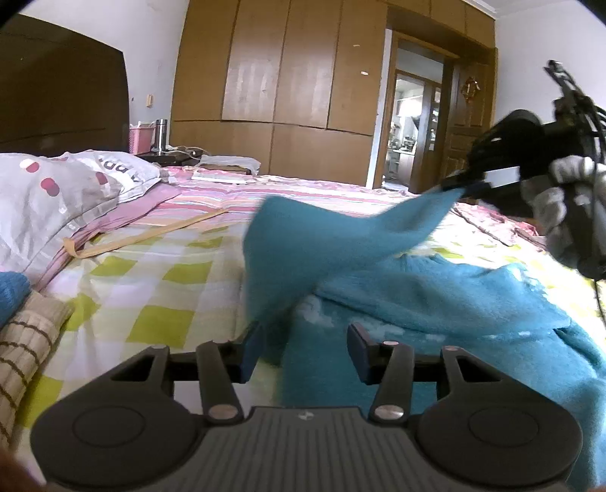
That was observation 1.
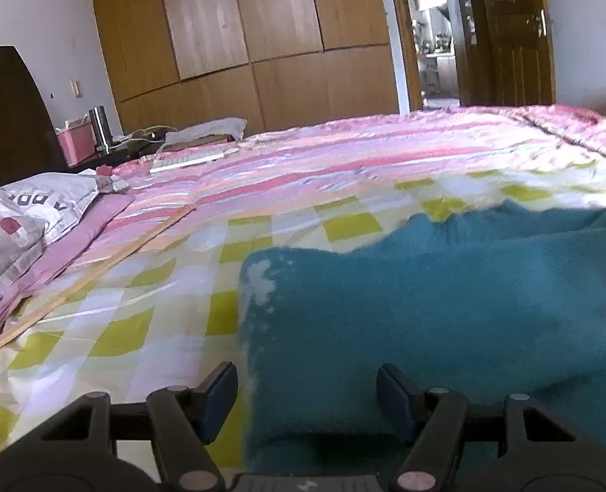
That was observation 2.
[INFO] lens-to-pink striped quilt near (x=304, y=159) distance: 740 mm
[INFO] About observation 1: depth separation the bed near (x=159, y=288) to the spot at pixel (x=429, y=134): 3232 mm
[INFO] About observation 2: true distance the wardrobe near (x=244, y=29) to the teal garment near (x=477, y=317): 2120 mm
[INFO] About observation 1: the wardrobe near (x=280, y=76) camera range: 1822 mm
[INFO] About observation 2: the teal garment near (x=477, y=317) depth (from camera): 183 mm
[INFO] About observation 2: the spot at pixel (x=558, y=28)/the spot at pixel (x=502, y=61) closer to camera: The spot at pixel (x=558, y=28)
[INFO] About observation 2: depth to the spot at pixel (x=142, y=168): 997 mm
